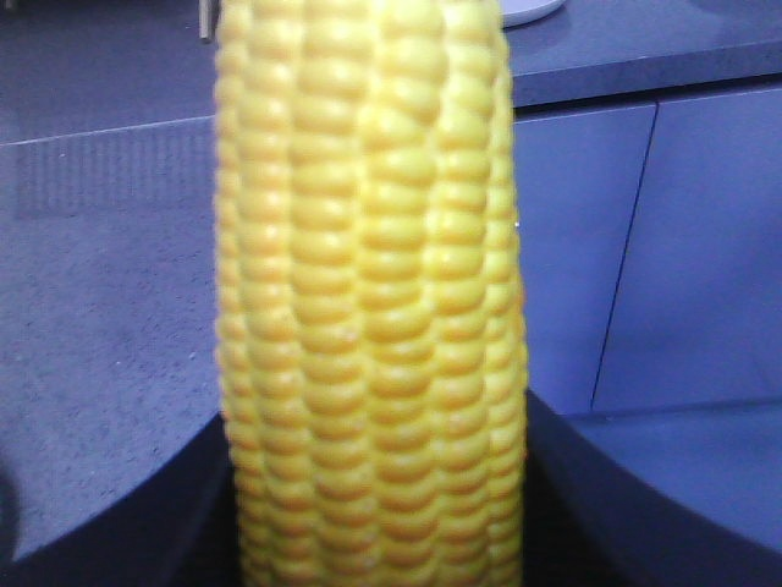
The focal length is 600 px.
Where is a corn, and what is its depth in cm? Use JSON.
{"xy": [373, 351], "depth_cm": 7.8}
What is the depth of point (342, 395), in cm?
7.9
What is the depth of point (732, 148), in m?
0.751
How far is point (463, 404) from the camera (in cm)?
8.2
